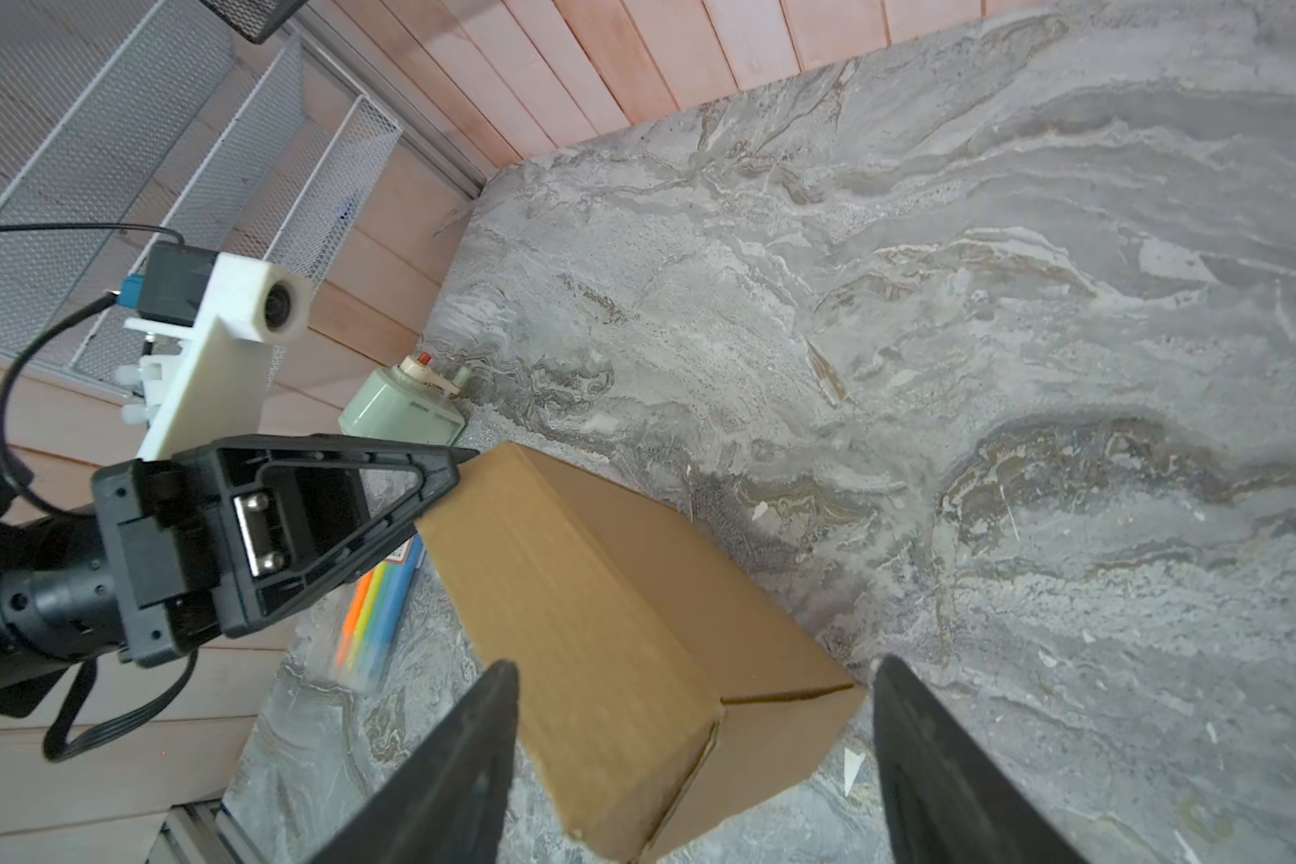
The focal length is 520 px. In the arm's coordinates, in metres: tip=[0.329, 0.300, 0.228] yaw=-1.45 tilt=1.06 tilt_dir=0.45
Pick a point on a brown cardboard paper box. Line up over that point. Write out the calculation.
Brown cardboard paper box: at (685, 704)
Going straight down, the gripper lands at: (903, 692)
Offset right in the image ≈ -0.032 m
Offset up in the image ≈ -0.003 m
Image right, in the arm's axes = (cos(yaw), sin(yaw)) = (cos(-1.45), sin(-1.45)) = (0.121, -0.993)
Image up, in the arm's axes = (-sin(yaw), cos(yaw)) = (0.993, 0.121)
Move = offset right × image right + offset up × image up = -0.032 × (0.121, -0.993) + (-0.003) × (0.993, 0.121) = (-0.007, 0.031) m
Goal = tip + move = (0.329, 0.300) + (-0.007, 0.031) = (0.322, 0.331) m
Distance to move = √((-0.007)² + 0.031²) = 0.032 m
Lined up before the move (within 0.02 m)? 0.032 ≥ 0.02, so no
